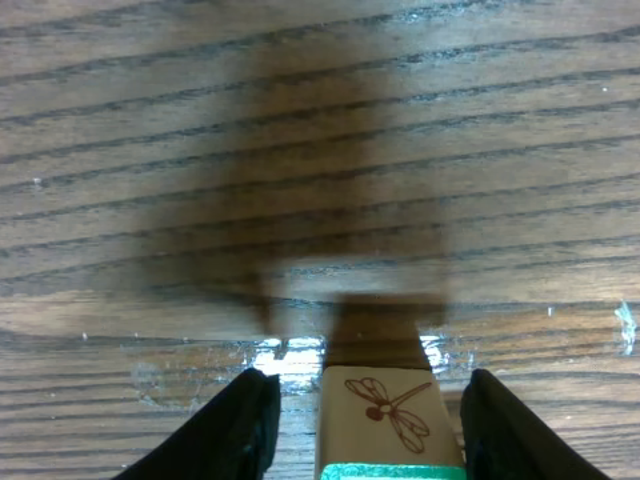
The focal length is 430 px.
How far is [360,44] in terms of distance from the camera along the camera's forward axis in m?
0.09

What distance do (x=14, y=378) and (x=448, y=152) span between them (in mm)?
120

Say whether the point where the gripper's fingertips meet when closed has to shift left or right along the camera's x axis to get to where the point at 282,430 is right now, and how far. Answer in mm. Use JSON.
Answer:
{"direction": "left", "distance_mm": 18}

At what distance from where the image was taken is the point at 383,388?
0.342 feet

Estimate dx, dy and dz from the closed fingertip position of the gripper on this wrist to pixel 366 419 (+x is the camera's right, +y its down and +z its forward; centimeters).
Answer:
(0.3, 0.6, 0.0)

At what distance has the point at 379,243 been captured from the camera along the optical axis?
0.10 meters

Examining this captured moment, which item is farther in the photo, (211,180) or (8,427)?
(8,427)

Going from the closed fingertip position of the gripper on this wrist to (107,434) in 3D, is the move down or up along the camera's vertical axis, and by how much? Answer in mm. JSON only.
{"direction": "down", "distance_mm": 18}

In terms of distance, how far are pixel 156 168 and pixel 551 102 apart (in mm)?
87

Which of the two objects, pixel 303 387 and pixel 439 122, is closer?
pixel 439 122

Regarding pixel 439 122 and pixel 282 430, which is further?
pixel 282 430

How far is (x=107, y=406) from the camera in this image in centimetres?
11.8

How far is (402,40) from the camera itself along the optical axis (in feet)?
0.28

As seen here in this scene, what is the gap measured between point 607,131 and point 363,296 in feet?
0.22

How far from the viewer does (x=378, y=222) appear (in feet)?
0.33

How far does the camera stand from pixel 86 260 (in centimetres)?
10.4

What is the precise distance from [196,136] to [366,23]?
0.137ft

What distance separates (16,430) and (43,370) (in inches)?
0.85

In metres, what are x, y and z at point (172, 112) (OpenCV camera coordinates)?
(-0.030, -0.026, 0.092)

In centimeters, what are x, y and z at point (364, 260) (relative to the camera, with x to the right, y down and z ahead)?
(1.1, 0.5, 10.3)

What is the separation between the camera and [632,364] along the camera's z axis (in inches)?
4.39

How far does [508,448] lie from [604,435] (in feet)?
0.26

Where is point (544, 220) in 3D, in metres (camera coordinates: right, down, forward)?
(0.053, -0.005, 0.099)

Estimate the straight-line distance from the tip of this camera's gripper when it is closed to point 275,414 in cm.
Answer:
2.4

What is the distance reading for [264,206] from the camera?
98mm
